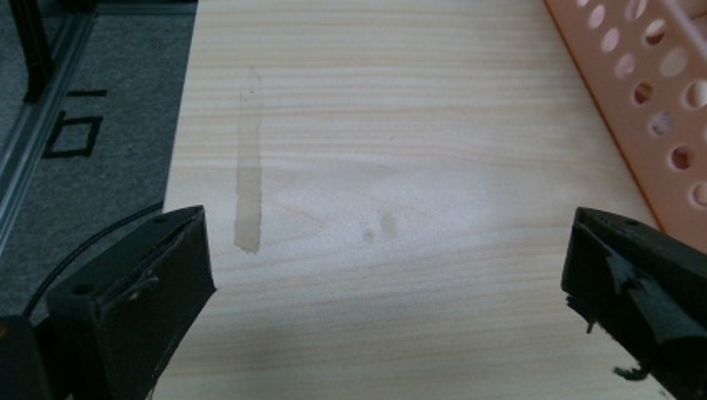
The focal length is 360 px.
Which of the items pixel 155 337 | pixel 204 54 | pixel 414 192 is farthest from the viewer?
pixel 204 54

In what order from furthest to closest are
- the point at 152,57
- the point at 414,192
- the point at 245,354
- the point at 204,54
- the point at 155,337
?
the point at 152,57 > the point at 204,54 > the point at 414,192 > the point at 245,354 > the point at 155,337

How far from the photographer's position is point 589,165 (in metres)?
0.15

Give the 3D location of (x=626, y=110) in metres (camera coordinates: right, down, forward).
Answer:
(0.113, -0.037, 0.149)

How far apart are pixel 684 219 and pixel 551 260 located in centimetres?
4.8

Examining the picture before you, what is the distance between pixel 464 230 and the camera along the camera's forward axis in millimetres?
138

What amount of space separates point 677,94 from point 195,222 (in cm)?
16.2

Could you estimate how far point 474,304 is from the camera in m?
0.13

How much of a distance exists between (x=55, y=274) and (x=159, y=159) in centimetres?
31.8

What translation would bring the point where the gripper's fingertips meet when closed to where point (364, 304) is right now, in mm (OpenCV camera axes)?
(-6, 28, 11)

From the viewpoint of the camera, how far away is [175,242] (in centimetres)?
7.5

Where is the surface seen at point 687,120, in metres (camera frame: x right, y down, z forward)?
(0.115, -0.027, 0.124)

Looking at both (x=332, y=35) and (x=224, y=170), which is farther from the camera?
(x=332, y=35)

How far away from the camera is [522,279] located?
13.0cm

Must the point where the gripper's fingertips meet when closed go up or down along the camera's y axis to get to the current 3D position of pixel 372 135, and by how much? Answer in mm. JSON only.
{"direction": "up", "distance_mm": 35}

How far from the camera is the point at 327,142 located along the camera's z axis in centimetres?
15.3

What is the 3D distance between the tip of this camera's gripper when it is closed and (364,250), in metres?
0.02

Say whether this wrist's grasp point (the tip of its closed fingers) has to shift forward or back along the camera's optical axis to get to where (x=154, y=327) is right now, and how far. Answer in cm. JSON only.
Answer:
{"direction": "back", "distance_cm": 4.7}

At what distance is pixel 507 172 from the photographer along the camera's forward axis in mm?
150

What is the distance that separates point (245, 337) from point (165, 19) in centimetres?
125.0

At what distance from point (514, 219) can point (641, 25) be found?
8.9 centimetres

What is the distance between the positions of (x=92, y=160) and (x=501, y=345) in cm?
101.0

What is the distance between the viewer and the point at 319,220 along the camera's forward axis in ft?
0.45

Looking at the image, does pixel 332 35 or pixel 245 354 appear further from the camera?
pixel 332 35

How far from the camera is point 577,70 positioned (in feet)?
0.58

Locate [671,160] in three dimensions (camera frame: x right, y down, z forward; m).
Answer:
(0.116, -0.014, 0.131)

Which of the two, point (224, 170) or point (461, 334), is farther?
point (224, 170)
